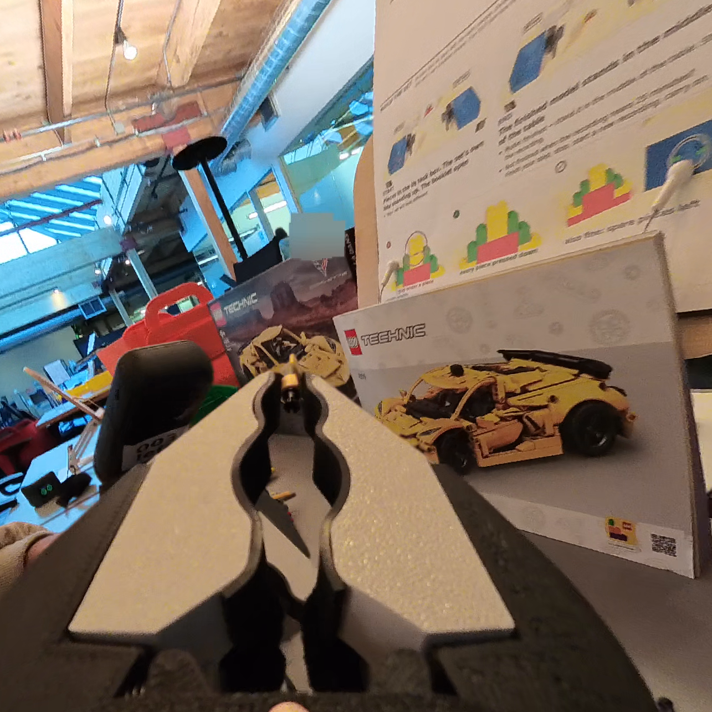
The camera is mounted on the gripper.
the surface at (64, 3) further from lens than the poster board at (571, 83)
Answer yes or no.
yes
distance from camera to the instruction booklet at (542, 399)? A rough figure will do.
about 31 cm
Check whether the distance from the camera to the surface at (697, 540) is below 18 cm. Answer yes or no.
no
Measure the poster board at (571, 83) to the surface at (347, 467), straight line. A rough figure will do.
about 33 cm
